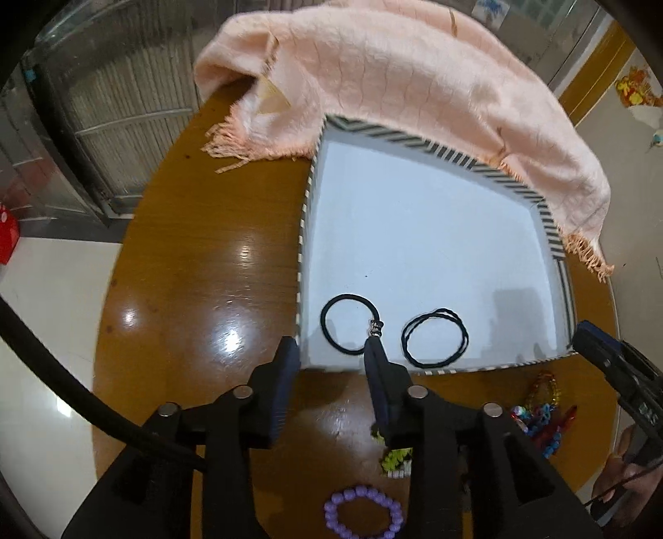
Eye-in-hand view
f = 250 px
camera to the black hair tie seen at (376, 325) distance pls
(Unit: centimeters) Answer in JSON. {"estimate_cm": 18.6}
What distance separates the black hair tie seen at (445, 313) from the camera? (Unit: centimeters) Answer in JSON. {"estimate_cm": 20.5}
